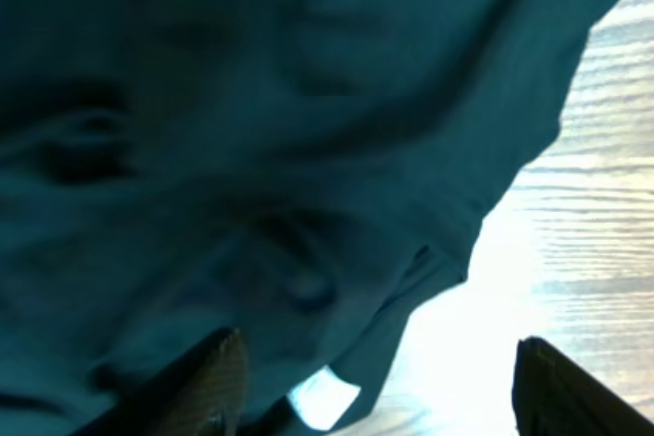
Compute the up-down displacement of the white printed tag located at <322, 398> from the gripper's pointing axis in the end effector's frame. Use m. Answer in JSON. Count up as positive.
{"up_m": -0.127}
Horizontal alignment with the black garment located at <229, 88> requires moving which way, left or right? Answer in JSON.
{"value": "left"}
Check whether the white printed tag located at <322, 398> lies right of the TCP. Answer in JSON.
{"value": false}
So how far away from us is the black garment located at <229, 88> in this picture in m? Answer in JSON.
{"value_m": 0.198}
